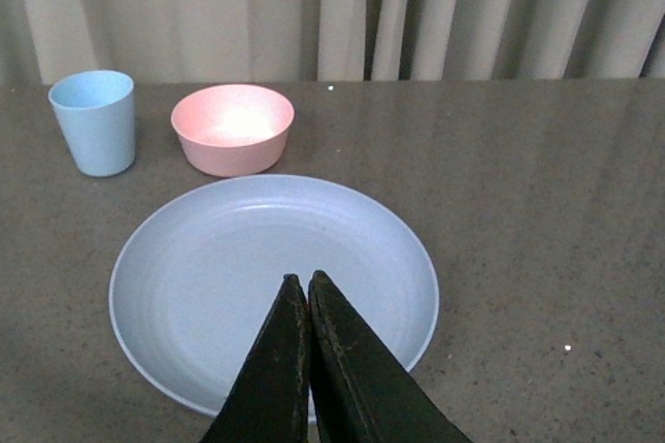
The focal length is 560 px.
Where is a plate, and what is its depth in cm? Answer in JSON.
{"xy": [199, 271], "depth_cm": 40.9}
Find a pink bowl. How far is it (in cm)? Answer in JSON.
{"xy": [229, 128], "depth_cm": 58.1}
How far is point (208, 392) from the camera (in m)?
0.328
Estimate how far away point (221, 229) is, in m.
0.445
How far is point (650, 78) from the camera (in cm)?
69.6
